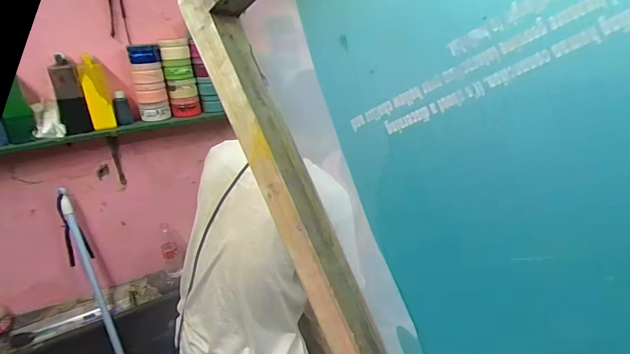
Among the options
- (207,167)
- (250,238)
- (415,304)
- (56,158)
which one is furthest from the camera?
(56,158)

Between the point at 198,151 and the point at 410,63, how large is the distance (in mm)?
1298

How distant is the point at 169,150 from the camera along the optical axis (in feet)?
4.49

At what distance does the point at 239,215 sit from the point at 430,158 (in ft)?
1.82

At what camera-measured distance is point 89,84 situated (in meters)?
1.05

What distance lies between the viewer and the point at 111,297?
4.621ft

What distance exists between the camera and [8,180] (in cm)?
102.0

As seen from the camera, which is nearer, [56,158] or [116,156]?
[56,158]

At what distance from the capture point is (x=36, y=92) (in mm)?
1022

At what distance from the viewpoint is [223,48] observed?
0.31 metres

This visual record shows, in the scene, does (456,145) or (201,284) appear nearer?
(456,145)

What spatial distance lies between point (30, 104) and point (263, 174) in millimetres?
1012

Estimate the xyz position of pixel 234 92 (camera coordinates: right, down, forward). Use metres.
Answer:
(-0.068, -0.071, 0.311)

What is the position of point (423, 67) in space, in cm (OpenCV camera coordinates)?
(7.7, -7.8, 26.3)

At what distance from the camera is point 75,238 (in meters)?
1.15

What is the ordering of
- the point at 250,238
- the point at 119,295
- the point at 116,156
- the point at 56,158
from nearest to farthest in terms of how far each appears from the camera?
1. the point at 250,238
2. the point at 56,158
3. the point at 116,156
4. the point at 119,295

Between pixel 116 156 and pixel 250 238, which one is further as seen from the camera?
pixel 116 156

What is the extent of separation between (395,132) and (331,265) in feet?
0.41

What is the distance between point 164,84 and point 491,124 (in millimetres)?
1120

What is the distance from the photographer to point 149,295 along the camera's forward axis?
1.50 m

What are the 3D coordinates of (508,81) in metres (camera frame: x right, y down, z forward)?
(0.124, -0.062, 0.238)

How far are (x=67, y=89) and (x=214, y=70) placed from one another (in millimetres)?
925

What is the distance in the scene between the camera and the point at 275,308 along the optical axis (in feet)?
2.54
